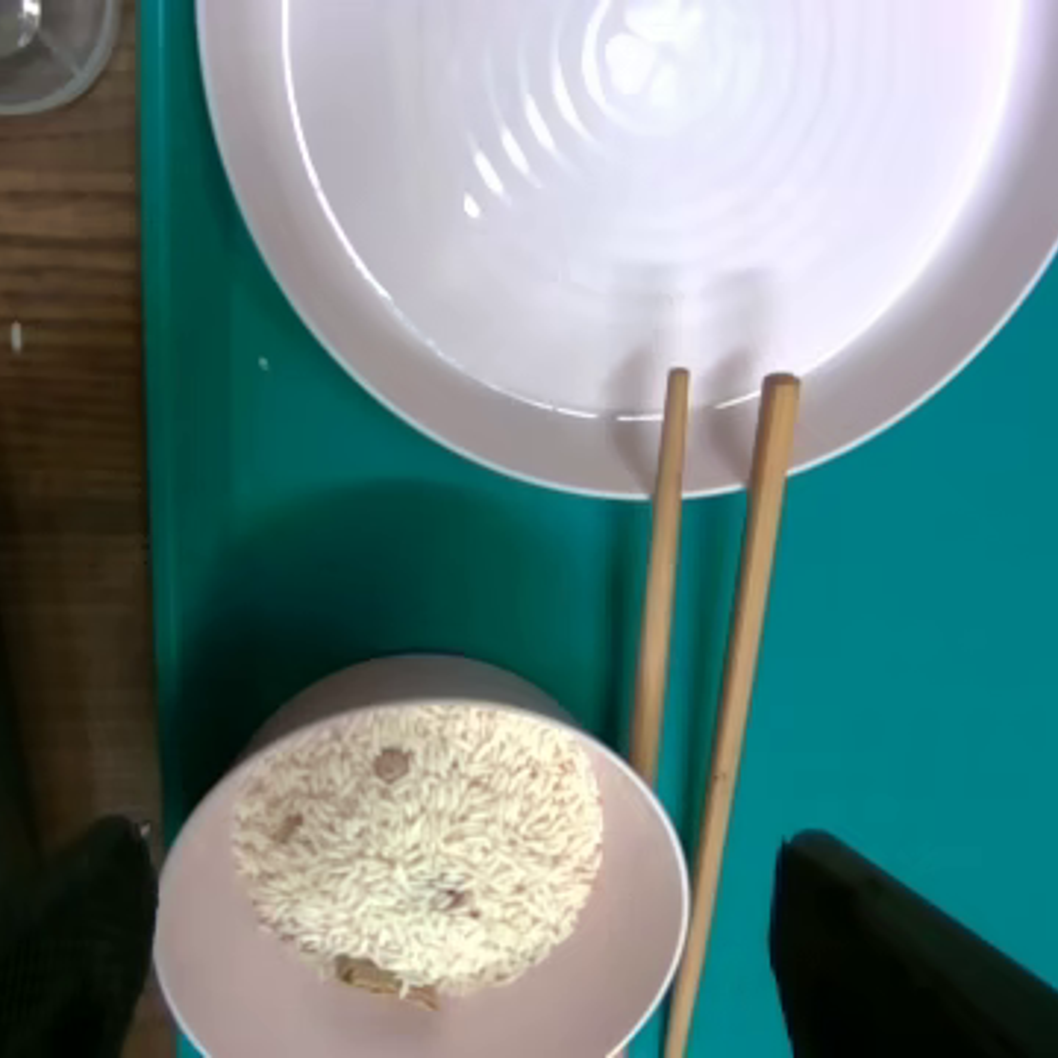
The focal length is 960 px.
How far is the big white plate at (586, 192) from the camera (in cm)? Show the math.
Actual span ≈ 16.7 cm
Opposite edges: (260, 248), (1056, 248)
Span in pixels = 1056 - 260 = 796 px
Distance from the camera = focal length · actual span / span in pixels = 960 · 16.7 / 796 = 20.1 cm
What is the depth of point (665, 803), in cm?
26.3
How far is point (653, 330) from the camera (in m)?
0.217
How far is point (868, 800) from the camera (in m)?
0.272
